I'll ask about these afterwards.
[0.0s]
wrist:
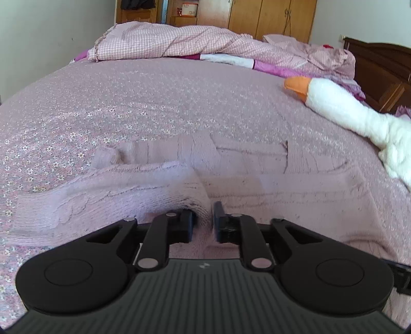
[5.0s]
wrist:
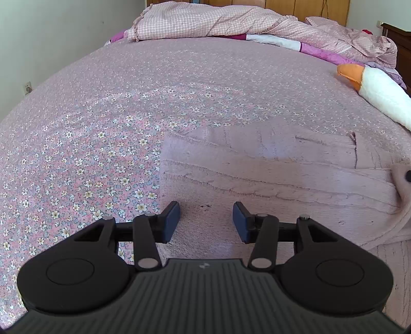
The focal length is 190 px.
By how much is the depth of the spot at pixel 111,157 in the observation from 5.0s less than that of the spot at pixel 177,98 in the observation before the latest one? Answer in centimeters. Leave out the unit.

23.1

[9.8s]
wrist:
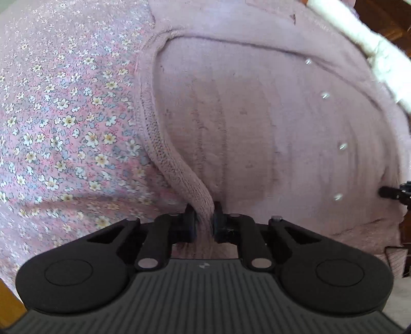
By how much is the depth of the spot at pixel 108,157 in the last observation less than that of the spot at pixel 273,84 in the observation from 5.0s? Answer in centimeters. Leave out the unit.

29.5

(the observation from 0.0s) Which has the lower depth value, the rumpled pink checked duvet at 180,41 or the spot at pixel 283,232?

spot at pixel 283,232

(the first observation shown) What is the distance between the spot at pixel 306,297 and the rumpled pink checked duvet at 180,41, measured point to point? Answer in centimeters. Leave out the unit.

106.4

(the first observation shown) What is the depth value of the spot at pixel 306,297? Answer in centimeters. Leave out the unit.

4.0

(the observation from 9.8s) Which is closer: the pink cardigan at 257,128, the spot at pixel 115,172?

spot at pixel 115,172

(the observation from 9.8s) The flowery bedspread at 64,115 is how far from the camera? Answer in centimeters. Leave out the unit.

12.8

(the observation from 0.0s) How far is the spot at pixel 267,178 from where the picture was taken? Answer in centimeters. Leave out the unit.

28.0

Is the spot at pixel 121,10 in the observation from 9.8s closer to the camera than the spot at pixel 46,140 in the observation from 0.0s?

yes

